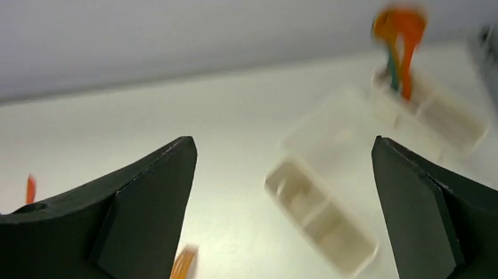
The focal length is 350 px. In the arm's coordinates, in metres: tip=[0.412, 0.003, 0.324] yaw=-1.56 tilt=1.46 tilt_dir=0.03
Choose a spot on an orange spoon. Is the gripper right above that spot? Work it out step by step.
Orange spoon: at (184, 259)
Going straight down, the gripper lands at: (341, 264)
Gap right in the image ≈ -0.199 m
Gap up in the image ≈ 0.011 m
Image right, in the arm's axes = (cos(yaw), sin(yaw)) = (cos(-1.56), sin(-1.56)) = (0.011, -1.000)
Image up, in the arm's axes = (-sin(yaw), cos(yaw)) = (1.000, 0.011)
Move = gap right × image right + gap up × image up = -0.199 × (0.011, -1.000) + 0.011 × (1.000, 0.011) = (0.009, 0.199) m
Target = tip + move = (0.412, 0.003) + (0.009, 0.199) = (0.421, 0.202) m
Distance to move = √(0.009² + 0.199²) = 0.199 m
Lined up (within 0.02 m)? 0.199 ≥ 0.02, so no
